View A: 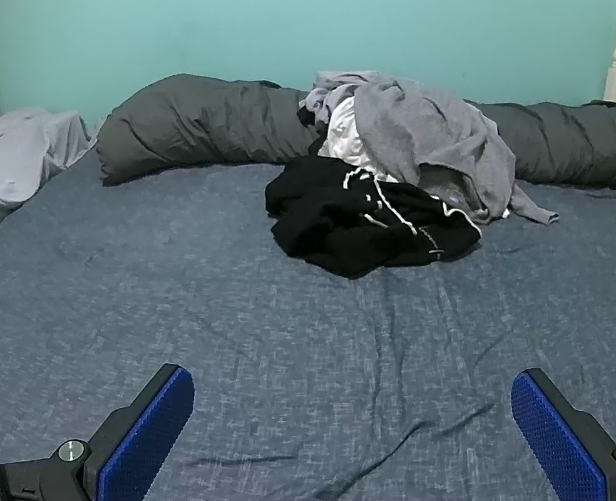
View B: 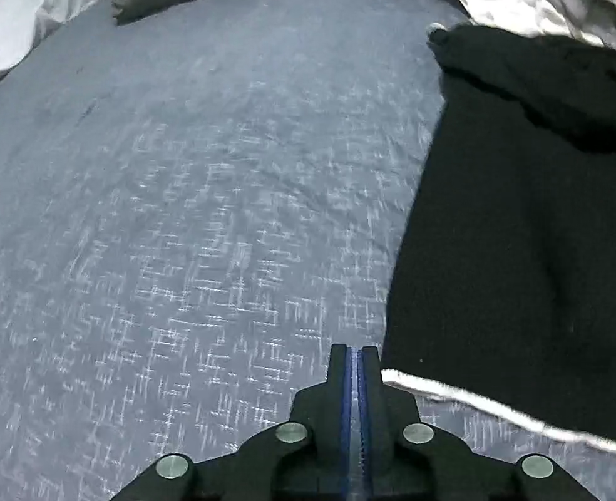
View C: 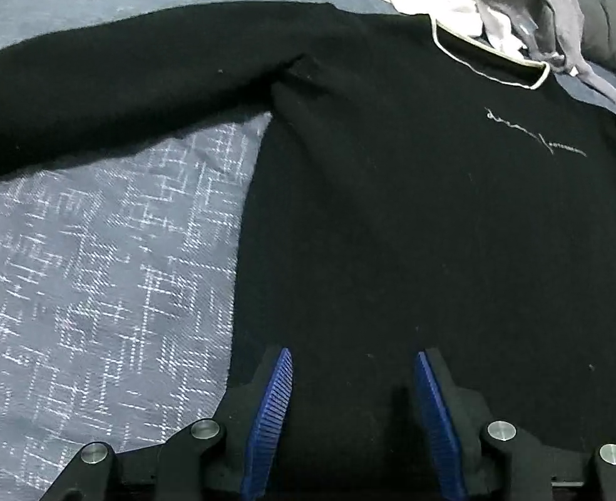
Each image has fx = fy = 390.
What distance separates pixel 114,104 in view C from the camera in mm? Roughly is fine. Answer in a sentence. That's 171 mm.
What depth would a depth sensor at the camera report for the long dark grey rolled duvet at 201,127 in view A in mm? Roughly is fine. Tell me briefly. 970 mm from the camera.
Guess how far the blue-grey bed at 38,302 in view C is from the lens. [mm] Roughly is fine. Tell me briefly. Approximately 134 mm.
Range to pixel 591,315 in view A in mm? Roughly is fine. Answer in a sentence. It's roughly 532 mm from the lens.
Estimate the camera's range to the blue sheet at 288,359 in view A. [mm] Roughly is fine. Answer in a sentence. I'd say 500 mm.
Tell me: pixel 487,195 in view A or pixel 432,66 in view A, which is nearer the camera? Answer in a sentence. Pixel 487,195 in view A sits closer.
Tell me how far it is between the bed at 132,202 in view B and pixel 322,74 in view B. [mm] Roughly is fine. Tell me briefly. About 248 mm, straight-line.
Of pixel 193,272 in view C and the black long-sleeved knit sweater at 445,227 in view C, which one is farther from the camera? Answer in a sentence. That's the black long-sleeved knit sweater at 445,227 in view C.
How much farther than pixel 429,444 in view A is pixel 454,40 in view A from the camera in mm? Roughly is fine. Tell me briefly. Around 726 mm, I think.
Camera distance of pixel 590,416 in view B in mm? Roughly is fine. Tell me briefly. Around 164 mm.
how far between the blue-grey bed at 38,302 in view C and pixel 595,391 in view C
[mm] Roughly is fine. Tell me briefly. roughly 272 mm
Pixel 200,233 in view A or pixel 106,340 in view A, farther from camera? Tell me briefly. Looks like pixel 200,233 in view A.
